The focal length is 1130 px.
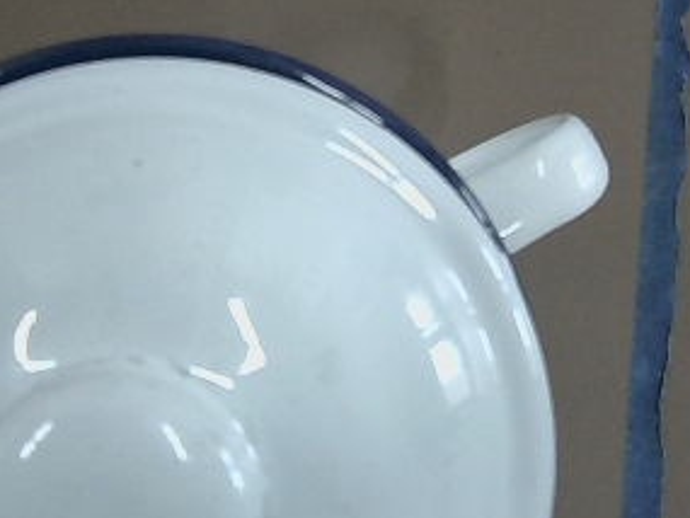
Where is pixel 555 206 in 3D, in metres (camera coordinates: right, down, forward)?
(0.034, -0.009, 0.184)

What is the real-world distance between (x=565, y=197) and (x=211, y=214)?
6.9 centimetres

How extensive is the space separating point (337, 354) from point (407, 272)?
0.046 feet

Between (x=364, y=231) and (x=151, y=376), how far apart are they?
0.032 m

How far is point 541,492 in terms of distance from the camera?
15.4 cm

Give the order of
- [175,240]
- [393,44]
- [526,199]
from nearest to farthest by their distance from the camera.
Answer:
1. [175,240]
2. [526,199]
3. [393,44]

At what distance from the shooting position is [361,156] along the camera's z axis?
0.145 meters

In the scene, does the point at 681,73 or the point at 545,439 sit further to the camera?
the point at 681,73

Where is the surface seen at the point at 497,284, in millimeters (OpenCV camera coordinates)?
(20, 3, 149)

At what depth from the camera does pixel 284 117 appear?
144 mm

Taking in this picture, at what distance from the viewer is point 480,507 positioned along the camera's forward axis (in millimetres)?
150

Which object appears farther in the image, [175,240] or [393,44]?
[393,44]

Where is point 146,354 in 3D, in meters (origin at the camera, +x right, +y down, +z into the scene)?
(-0.024, 0.012, 0.139)

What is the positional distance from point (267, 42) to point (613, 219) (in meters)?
0.089

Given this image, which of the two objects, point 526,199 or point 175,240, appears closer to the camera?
point 175,240

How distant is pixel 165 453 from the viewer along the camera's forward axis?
0.135 metres

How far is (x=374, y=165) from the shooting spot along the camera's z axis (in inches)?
5.71

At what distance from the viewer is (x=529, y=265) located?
10.24 inches

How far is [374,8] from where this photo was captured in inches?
9.85

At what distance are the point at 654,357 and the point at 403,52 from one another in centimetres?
9.3

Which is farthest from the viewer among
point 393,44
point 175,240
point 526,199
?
point 393,44

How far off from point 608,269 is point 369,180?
5.17 inches

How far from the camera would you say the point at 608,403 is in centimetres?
26.5
